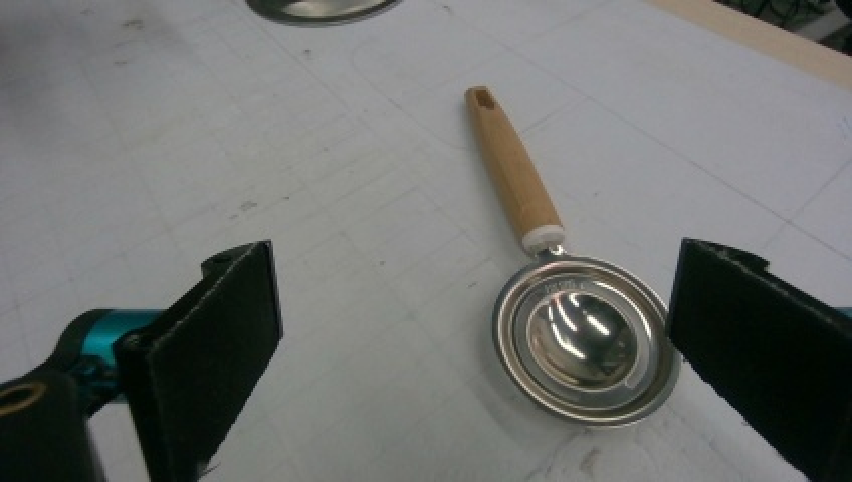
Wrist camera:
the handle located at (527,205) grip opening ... 2.2 centimeters.
